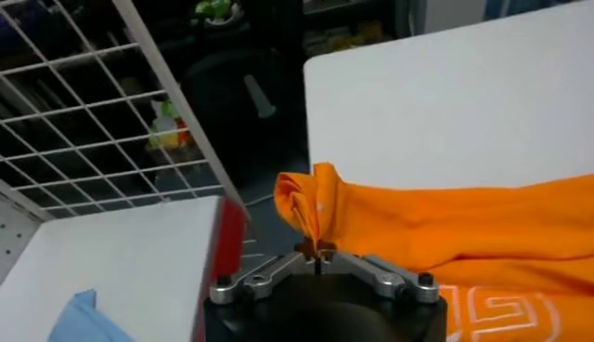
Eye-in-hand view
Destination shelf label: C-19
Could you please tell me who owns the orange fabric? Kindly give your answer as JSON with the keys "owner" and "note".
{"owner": null, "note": "The photo does not show who owns the orange fabric, so I cannot tell."}
Quick one: how much further out is pixel (265, 65) than the light blue cloth at (78, 316) in cm?
67.6
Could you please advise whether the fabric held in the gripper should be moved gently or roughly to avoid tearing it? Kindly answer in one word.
Gently
Quick one: depth of pixel (247, 30) in cm?
148.6
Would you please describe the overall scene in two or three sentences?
A gripper is pinching a piece of orange fabric that stretches across a white surface on the right. On the left there is another white surface with a piece of light blue material on it, next to a white wire grid. The background is dark and cluttered, with a few brightly coloured items visible.
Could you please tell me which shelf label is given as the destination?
The destination shelf label is C-19.
